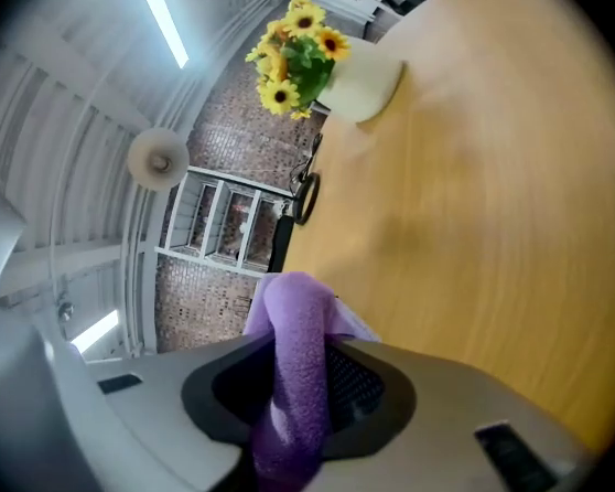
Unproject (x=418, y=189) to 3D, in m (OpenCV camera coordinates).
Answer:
(0.083, -0.043, 0.110)

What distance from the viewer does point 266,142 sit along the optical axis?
230.1cm

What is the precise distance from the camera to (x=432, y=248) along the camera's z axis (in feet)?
0.299

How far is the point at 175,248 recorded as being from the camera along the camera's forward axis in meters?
1.799

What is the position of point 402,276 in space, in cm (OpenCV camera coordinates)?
(6.8, 2.1, 10.9)

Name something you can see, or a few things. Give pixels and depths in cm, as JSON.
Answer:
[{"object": "purple cloth", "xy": [300, 380], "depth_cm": 7.0}]

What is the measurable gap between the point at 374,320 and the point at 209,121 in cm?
322.3

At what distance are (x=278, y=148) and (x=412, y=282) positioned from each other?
2769 mm

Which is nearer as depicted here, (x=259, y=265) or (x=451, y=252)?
(x=451, y=252)

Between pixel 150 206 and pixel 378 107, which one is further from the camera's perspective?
pixel 150 206

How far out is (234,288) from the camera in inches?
97.60

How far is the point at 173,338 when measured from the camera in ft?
7.598

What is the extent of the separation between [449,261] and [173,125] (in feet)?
10.291

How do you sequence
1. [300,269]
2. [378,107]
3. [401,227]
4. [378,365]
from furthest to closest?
[300,269] → [378,107] → [401,227] → [378,365]

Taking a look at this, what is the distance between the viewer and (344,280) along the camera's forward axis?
183mm

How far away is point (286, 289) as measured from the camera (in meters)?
0.097

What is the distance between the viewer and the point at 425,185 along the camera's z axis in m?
0.104

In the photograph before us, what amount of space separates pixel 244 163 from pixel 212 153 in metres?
0.541
